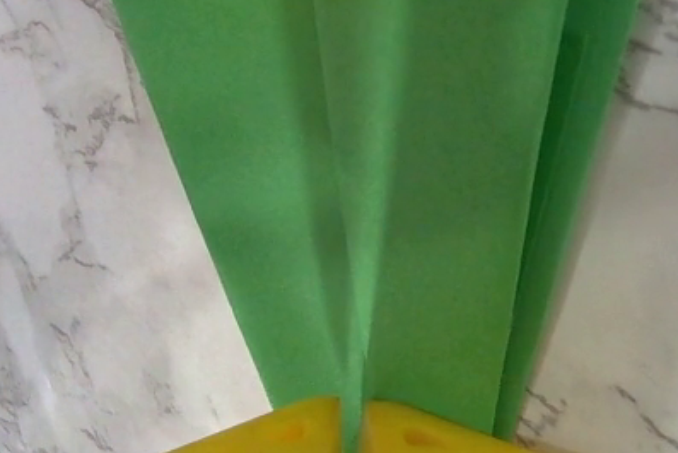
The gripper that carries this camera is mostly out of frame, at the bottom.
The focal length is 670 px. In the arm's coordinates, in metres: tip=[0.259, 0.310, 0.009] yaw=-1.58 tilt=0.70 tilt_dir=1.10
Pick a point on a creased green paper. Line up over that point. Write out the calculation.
Creased green paper: pixel (407, 67)
Spot straight below the gripper: (367, 428)
Gap right in the picture ~ 0.008 m
Gap up in the picture ~ 0.050 m
Picture right, in the arm's axes = (cos(yaw), sin(yaw)) = (cos(-1.58), sin(-1.58)) = (-0.009, -1.000)
Picture up, in the arm's axes = (-sin(yaw), cos(yaw)) = (1.000, -0.009)
Move = gap right * picture right + gap up * picture up = 0.008 * (-0.009, -1.000) + 0.050 * (1.000, -0.009) = (0.050, -0.008) m
New position = tip + move = (0.259, 0.310) + (0.050, -0.008) = (0.309, 0.302) m
Length of the move = sqrt(0.050**2 + (-0.008)**2) = 0.051 m
Lined up to begin with (within 0.02 m)? 0.051 >= 0.02, so no
